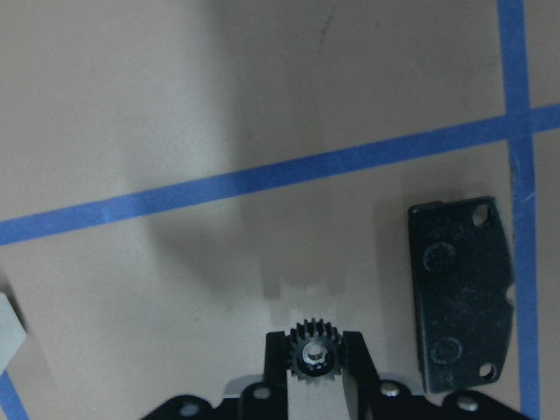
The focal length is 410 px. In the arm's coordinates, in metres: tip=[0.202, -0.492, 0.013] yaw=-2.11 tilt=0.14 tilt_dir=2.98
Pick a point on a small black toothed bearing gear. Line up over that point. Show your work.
Small black toothed bearing gear: pixel (316, 357)
Spot straight below the gripper: (313, 357)
Error right in the image ~ 0.000 m
Error up in the image ~ 0.004 m
Image right, in the arm's axes = (cos(yaw), sin(yaw)) = (cos(-2.11), sin(-2.11)) = (-0.513, -0.858)
Image up, in the arm's axes = (-sin(yaw), cos(yaw)) = (0.858, -0.513)
Move = error right * image right + error up * image up = 0.000 * (-0.513, -0.858) + 0.004 * (0.858, -0.513) = (0.003, -0.002) m
Target = tip + move = (0.202, -0.492) + (0.003, -0.002) = (0.205, -0.494) m
Distance to move = sqrt(0.003**2 + (-0.002)**2) = 0.004 m
Lined up before the move (within 0.02 m)? 0.004 < 0.02, so yes
